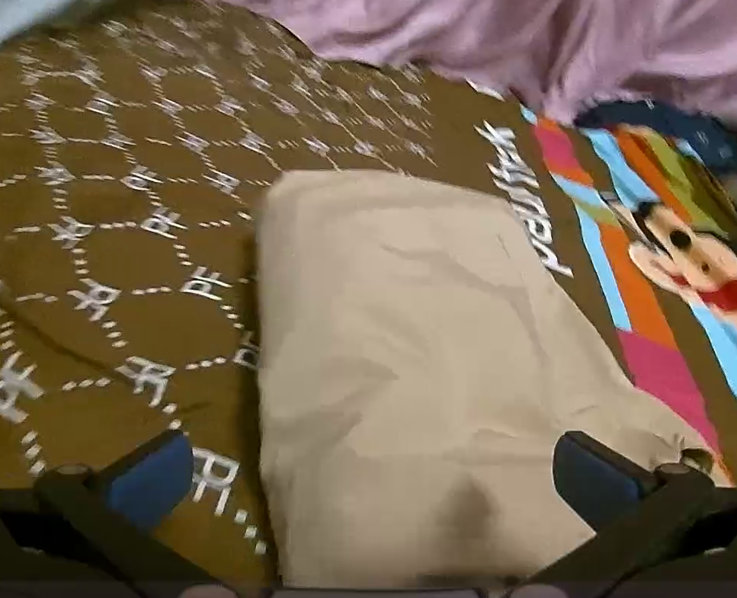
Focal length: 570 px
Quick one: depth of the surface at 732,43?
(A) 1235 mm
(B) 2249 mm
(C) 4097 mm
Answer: A
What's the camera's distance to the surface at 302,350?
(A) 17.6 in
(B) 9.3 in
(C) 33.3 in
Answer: B
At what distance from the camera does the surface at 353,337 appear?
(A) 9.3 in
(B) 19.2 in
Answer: A
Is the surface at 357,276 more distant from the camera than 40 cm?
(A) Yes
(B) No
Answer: B
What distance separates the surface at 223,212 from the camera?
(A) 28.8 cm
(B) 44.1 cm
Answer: B
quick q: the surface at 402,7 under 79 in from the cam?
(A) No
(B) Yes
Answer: B
